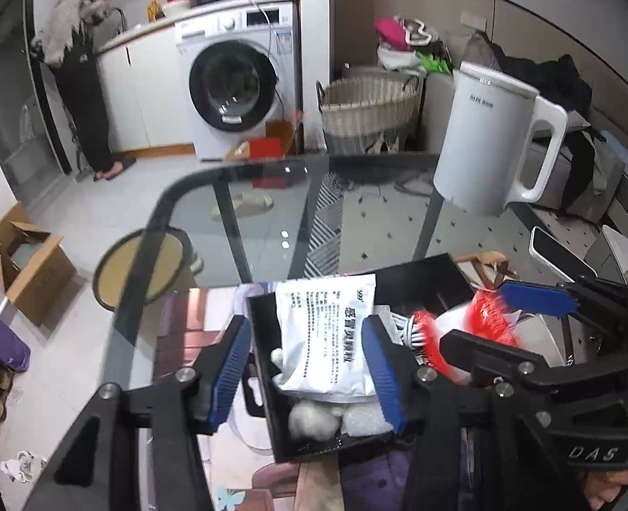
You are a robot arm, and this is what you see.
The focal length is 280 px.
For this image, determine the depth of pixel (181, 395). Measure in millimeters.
The depth is 64 millimeters.
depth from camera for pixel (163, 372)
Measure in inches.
Around 8.5 inches.
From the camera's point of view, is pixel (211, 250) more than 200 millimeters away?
yes
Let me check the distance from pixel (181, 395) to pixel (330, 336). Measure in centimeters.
I'd say 11.7 centimeters.
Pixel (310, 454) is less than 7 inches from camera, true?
yes
